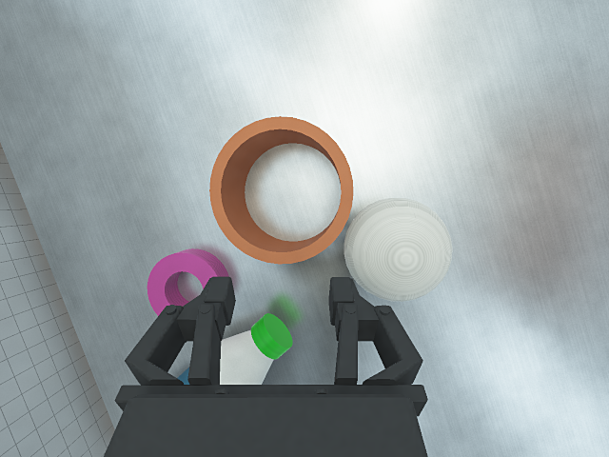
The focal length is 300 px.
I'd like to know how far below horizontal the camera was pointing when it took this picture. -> Roughly 81°
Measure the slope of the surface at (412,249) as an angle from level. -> Roughly 10°
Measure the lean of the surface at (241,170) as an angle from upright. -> Roughly 0°
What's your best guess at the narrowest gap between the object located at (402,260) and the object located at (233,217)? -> Roughly 0.4 cm
